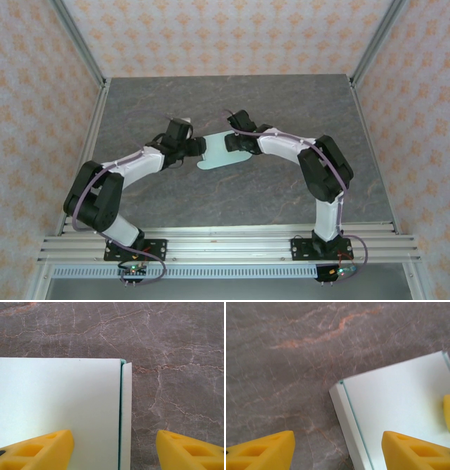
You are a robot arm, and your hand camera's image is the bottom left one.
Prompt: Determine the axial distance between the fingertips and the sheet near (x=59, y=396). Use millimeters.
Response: Around 17 millimeters forward.

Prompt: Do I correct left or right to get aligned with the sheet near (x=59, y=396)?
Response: Left!

